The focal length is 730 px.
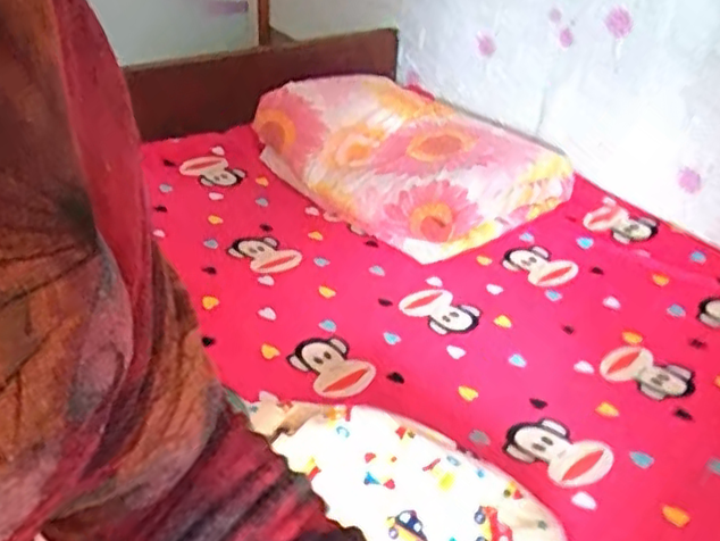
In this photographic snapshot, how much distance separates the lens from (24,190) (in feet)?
0.561

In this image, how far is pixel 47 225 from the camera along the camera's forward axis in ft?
0.572

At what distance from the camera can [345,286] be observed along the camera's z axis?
4.920 feet

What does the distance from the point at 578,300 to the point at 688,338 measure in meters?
0.214

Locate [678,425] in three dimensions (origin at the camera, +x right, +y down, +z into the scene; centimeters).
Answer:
(51.9, 25.3, 118.6)

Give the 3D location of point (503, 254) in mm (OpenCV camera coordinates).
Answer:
(313, -36, 1585)

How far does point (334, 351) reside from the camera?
129.9 centimetres

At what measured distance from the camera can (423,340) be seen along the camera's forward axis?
136.1 centimetres

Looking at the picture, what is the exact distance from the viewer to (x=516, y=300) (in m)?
1.459

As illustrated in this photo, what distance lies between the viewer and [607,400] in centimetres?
124.3

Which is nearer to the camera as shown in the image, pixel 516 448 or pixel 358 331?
pixel 516 448

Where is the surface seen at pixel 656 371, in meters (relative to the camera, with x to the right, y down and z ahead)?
(0.534, 0.181, 1.309)

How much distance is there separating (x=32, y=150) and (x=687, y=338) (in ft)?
4.538

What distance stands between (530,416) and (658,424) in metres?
0.210

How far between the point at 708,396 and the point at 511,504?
511mm

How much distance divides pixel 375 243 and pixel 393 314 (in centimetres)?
22.0

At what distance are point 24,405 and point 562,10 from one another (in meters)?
1.831

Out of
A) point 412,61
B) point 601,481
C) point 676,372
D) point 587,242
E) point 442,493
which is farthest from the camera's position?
point 412,61

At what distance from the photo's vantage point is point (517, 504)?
3.136ft

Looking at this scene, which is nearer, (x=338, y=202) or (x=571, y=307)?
(x=571, y=307)

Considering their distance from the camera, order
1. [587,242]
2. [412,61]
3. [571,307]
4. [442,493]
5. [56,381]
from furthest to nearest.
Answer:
[412,61]
[587,242]
[571,307]
[442,493]
[56,381]

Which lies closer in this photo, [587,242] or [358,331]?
[358,331]

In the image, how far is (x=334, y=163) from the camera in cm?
172.7
